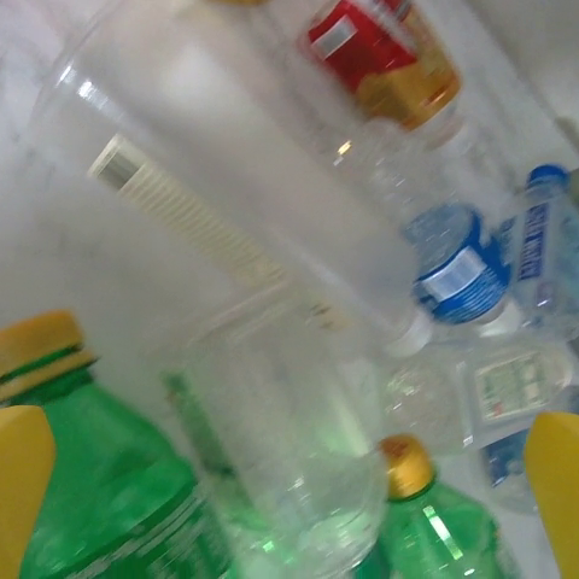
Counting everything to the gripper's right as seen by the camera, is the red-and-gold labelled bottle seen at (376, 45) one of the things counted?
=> yes
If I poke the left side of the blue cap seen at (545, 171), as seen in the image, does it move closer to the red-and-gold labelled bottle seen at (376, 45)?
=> no
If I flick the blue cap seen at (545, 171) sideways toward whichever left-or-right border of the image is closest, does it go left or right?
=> right
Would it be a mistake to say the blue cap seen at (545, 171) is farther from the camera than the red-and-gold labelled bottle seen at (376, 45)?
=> no
